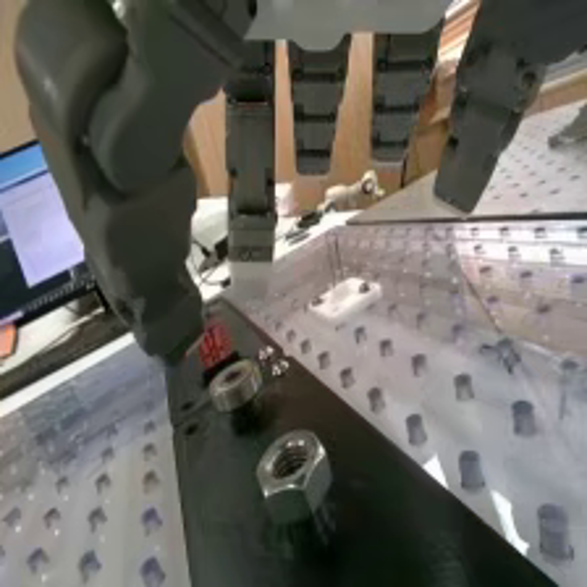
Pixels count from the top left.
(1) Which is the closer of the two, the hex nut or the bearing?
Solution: The hex nut.
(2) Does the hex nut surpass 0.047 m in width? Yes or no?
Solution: No.
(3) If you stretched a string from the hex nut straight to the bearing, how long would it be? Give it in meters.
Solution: 0.062 m.
